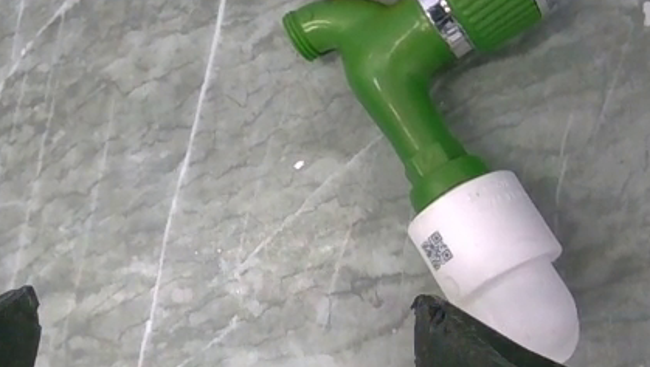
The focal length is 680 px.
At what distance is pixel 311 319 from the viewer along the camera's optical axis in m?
0.262

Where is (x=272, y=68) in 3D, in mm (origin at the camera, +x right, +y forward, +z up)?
(-22, 274, 46)

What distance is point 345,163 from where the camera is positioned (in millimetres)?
263

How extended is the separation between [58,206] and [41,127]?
0.039m

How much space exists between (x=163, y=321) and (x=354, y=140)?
110 mm

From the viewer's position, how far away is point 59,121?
30.0cm

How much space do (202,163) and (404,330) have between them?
106mm

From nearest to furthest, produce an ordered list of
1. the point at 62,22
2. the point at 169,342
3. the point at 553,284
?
1. the point at 553,284
2. the point at 169,342
3. the point at 62,22

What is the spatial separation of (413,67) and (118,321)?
0.163 metres

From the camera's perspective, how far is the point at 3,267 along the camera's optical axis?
30.3 centimetres

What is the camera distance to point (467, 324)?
0.122m

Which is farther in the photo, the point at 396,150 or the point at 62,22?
the point at 62,22

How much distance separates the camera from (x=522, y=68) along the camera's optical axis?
0.248 meters

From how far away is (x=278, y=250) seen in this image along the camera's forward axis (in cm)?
26.7

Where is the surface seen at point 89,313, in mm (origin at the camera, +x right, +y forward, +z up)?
(-106, 289, -58)

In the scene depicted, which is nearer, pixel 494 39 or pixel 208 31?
pixel 494 39

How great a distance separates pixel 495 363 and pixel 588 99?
0.535 feet

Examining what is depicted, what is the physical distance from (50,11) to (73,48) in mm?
23

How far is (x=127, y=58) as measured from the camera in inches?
11.51

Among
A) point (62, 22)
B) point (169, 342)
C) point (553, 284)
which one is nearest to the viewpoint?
point (553, 284)

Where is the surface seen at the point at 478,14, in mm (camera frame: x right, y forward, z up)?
(47, 221, 53)

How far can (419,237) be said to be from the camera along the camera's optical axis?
0.705 feet

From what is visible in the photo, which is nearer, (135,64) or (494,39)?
(494,39)
